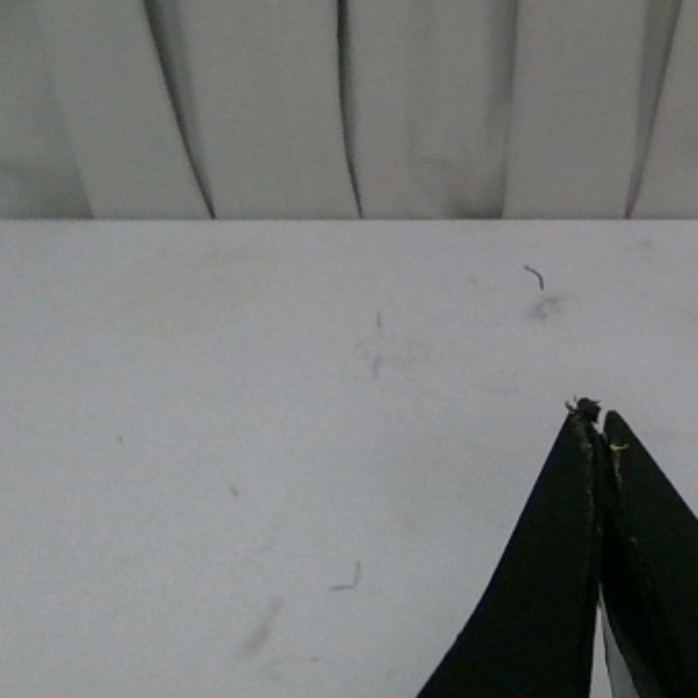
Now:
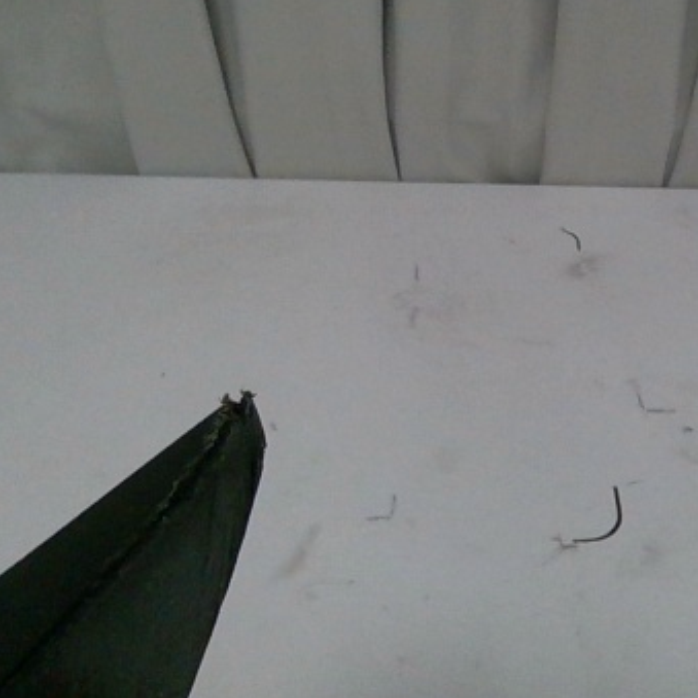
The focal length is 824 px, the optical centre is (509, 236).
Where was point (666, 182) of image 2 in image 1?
[628, 213]
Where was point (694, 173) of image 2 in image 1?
[656, 204]
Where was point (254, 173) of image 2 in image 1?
[212, 215]
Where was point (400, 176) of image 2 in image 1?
[361, 213]
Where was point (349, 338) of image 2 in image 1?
[310, 391]
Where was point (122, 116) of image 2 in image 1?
[74, 158]
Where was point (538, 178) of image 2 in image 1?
[500, 212]
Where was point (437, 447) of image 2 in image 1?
[401, 508]
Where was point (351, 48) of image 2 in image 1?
[307, 88]
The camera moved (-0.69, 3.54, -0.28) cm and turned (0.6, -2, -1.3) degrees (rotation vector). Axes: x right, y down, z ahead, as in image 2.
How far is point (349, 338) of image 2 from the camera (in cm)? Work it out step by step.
In image 1: (310, 391)
Lens distortion: small
With the camera's turn undone = (310, 391) rotated by (-0.6, 2, 1.3) degrees = (336, 394)
Parallax in y = 394 - 338 = 56 px
Pixels from centre = 394 - 236 = 158 px
Depth = (focal length * move down - pixels from centre * move ahead) / parallax = (824 * 3.54 - 158 * (-0.28)) / 56 = (2916.96 - (-44.24)) / 56 = 2961.2 / 56 = 52.9 cm
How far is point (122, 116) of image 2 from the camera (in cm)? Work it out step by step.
In image 1: (74, 158)
Lens distortion: small
With the camera's turn undone = (74, 158) rotated by (-0.6, 2, 1.3) degrees = (112, 159)
Parallax in y = 159 - 116 = 43 px
Pixels from centre = 159 - 236 = -77 px
Depth = (focal length * move down - pixels from centre * move ahead) / parallax = (824 * 3.54 - (-77) * (-0.28)) / 43 = (2916.96 - 21.56) / 43 = 2895.4 / 43 = 67.3 cm
